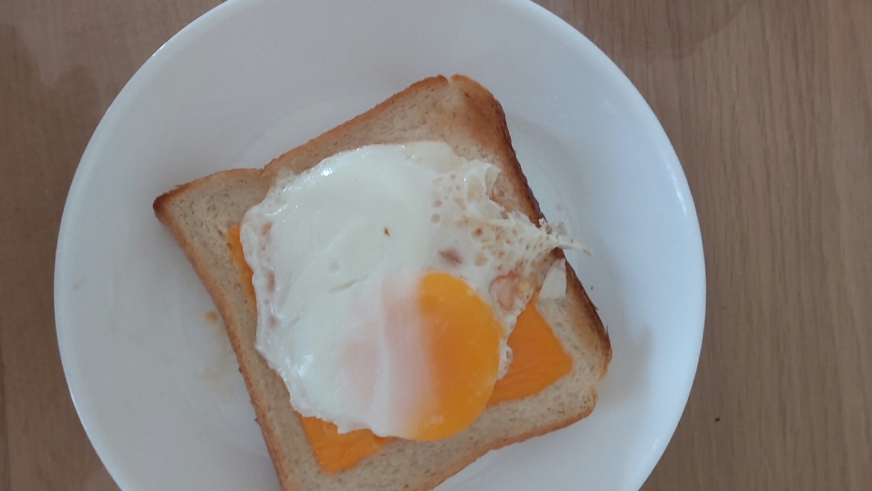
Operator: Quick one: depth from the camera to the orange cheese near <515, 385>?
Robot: I'd estimate 8.8 inches.
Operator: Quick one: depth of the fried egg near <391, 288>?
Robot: I'd estimate 7.9 inches.
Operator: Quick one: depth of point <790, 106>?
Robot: I'd estimate 9.9 inches.
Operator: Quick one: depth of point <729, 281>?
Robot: I'd estimate 9.9 inches.
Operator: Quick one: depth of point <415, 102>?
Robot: I'd estimate 9.2 inches.
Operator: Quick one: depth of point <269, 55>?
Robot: I'd estimate 9.1 inches.
